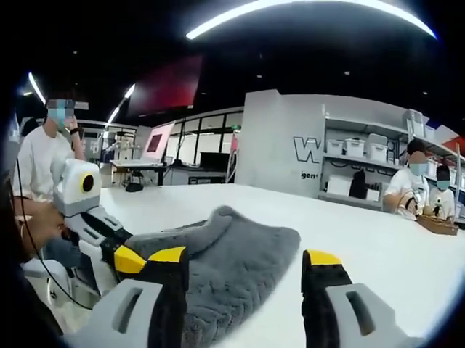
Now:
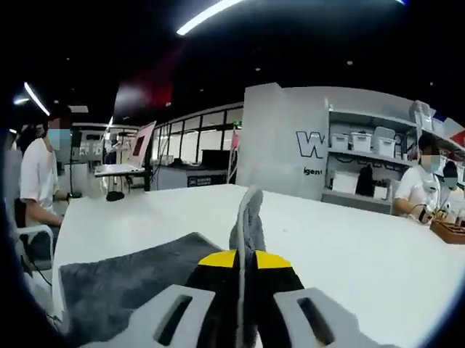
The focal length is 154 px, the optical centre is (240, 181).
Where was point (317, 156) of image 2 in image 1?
[312, 160]
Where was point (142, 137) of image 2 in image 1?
[159, 135]
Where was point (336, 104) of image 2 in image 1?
[332, 112]
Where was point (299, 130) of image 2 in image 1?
[296, 135]
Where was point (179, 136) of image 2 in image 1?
[177, 138]
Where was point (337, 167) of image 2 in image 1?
[332, 171]
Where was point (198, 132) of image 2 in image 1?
[197, 134]
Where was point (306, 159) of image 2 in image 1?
[302, 163]
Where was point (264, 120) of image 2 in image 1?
[263, 125]
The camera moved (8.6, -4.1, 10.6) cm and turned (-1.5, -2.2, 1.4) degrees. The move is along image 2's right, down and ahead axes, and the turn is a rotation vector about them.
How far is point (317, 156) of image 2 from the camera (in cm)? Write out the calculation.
Match in image 1: (312, 160)
Lens distortion: too large to triangulate
Estimated depth ≈ 239.8 cm
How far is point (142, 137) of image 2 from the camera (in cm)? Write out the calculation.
Match in image 1: (159, 135)
Lens distortion: too large to triangulate
Estimated depth ≈ 72.0 cm
